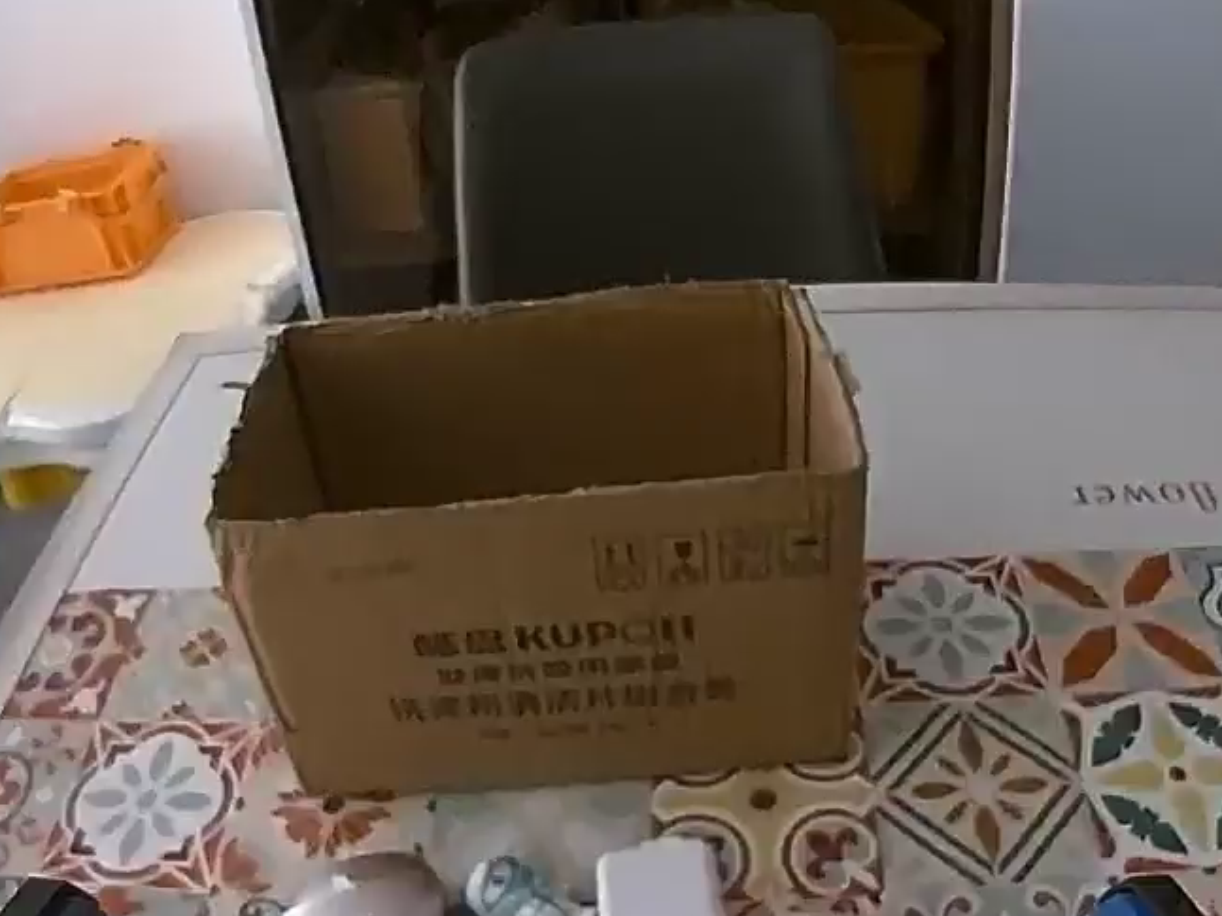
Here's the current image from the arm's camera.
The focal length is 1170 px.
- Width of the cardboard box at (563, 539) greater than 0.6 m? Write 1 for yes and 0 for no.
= 0
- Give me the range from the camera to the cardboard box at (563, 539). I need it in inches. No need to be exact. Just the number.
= 16
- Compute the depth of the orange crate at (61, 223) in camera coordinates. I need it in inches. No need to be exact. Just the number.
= 59
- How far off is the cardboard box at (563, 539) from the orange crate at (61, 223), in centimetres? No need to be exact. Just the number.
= 143
